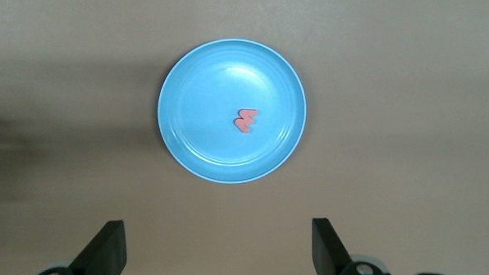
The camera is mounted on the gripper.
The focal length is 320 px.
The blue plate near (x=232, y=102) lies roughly 11.0 in from the fingertips.
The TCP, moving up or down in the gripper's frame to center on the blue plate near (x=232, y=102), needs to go 1.4 in up.
